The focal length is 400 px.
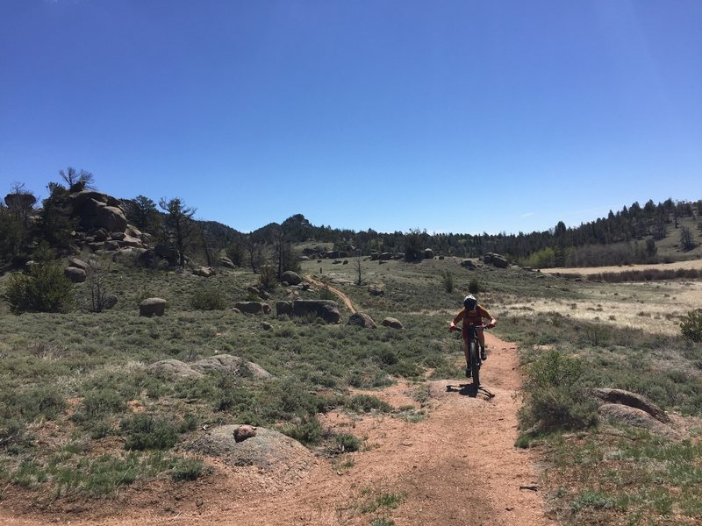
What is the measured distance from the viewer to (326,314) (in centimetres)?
2762

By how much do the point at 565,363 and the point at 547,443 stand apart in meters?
3.46

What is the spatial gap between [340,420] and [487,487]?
405cm

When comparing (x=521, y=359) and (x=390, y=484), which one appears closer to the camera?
(x=390, y=484)

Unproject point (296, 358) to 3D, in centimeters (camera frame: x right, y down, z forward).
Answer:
(-211, 369, 1533)

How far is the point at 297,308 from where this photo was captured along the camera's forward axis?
1131 inches

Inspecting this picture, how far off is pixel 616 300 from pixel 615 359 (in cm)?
4623

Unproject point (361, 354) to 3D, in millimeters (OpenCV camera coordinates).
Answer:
(447, 3736, 16266)

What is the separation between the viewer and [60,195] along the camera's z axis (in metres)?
54.2

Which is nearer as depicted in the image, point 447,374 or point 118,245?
point 447,374

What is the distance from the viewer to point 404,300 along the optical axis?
50.0m

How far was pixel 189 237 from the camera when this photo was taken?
57375mm

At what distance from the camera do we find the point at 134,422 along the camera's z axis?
7219 mm

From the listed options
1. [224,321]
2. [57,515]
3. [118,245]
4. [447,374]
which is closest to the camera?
[57,515]

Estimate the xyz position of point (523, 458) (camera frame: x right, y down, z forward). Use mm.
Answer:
(2806, 3177, 6496)

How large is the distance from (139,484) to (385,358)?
11.2 metres

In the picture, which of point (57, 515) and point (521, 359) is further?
point (521, 359)

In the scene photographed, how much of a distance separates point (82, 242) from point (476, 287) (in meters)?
53.4

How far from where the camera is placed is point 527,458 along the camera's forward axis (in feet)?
21.1

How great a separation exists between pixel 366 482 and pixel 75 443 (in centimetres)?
480

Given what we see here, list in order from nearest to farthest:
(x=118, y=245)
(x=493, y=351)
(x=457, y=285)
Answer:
(x=493, y=351), (x=118, y=245), (x=457, y=285)

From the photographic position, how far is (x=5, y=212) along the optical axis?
163 ft

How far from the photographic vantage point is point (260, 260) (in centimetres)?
7225
